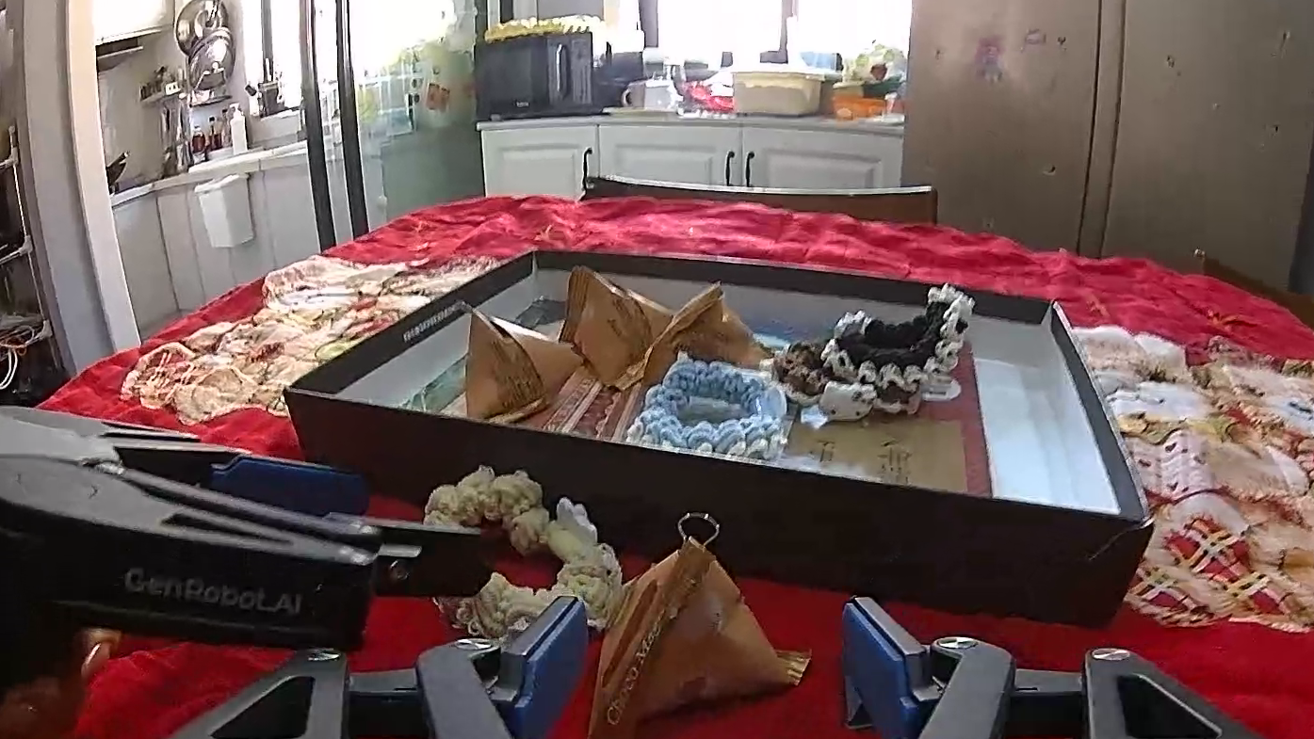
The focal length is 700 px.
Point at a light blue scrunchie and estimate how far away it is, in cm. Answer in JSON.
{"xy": [729, 431], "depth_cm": 25.2}
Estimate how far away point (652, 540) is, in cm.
22.4
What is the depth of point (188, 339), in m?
0.42
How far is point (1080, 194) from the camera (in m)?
1.24
